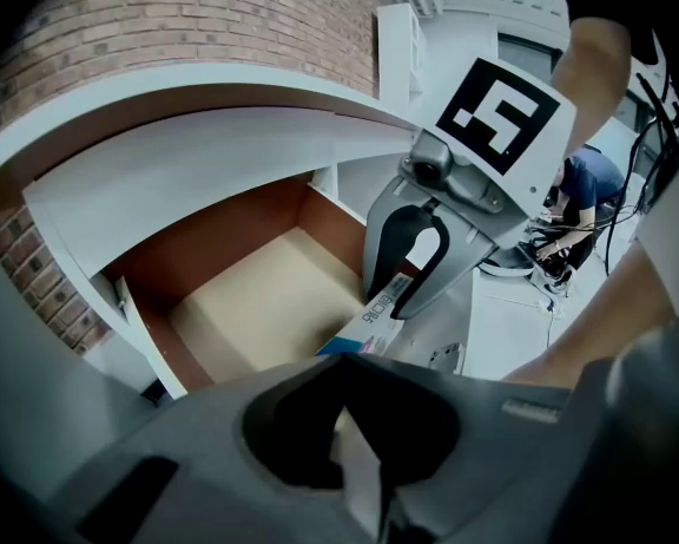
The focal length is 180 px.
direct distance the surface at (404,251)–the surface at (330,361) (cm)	14
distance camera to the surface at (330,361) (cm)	10
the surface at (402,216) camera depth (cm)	15
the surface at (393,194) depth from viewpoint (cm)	14
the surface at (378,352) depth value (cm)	18
